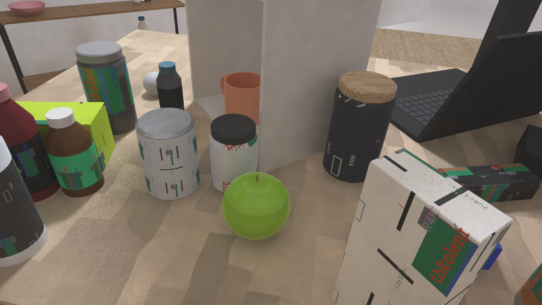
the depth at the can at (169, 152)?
43.3 cm.
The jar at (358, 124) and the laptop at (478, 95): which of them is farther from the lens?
The laptop.
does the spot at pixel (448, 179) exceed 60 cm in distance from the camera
Nope.
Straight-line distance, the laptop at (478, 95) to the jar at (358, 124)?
25.1 cm.
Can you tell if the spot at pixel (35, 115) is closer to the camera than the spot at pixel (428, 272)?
Nope.
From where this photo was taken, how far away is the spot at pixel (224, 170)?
47.1 cm.
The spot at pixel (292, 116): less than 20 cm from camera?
Nope.
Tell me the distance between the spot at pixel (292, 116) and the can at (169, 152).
18.5 cm.
